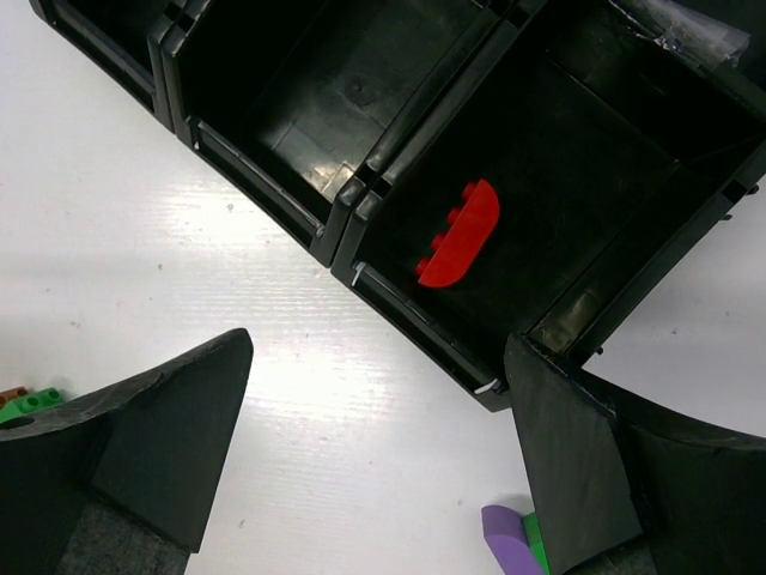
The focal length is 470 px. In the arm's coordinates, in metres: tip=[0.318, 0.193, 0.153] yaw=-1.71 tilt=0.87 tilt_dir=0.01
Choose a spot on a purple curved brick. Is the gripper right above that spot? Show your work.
Purple curved brick: at (504, 536)
Where the gripper would land: (417, 317)
Offset right in the image ≈ 0.046 m
Offset up in the image ≈ -0.123 m
Image right, in the arm's axes = (cos(yaw), sin(yaw)) = (cos(-1.71), sin(-1.71)) = (-0.139, -0.990)
Image up, in the arm's axes = (-sin(yaw), cos(yaw)) = (0.990, -0.139)
Move = offset right × image right + offset up × image up = 0.046 × (-0.139, -0.990) + (-0.123) × (0.990, -0.139) = (-0.128, -0.028) m
Goal = tip + move = (0.318, 0.193) + (-0.128, -0.028) = (0.190, 0.165) m
Distance to move = √((-0.128)² + (-0.028)²) = 0.131 m
Lined up (within 0.02 m)? 0.131 ≥ 0.02, so no
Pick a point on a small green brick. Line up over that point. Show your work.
Small green brick: at (22, 404)
Where the gripper would land: (417, 317)
Offset right in the image ≈ -0.259 m
Offset up in the image ≈ -0.062 m
Image right, in the arm's axes = (cos(yaw), sin(yaw)) = (cos(-1.71), sin(-1.71)) = (-0.139, -0.990)
Image up, in the arm's axes = (-sin(yaw), cos(yaw)) = (0.990, -0.139)
Move = offset right × image right + offset up × image up = -0.259 × (-0.139, -0.990) + (-0.062) × (0.990, -0.139) = (-0.025, 0.265) m
Goal = tip + move = (0.318, 0.193) + (-0.025, 0.265) = (0.293, 0.458) m
Distance to move = √((-0.025)² + 0.265²) = 0.266 m
Already lined up (within 0.02 m)? 0.266 ≥ 0.02, so no
